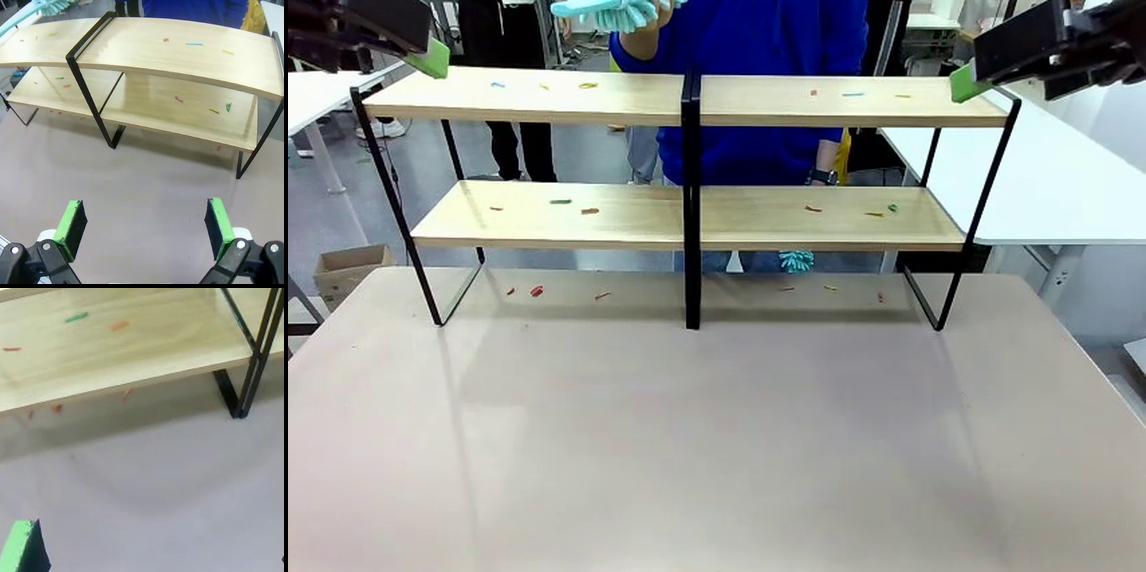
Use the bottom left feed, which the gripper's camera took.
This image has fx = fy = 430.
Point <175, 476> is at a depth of 63.8 cm.
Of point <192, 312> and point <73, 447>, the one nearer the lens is point <192, 312>.
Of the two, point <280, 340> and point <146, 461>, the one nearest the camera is point <280, 340>.
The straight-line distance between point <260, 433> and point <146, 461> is 18.4 cm.
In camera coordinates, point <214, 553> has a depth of 58.4 cm.
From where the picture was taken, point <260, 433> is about 66.7 cm away.
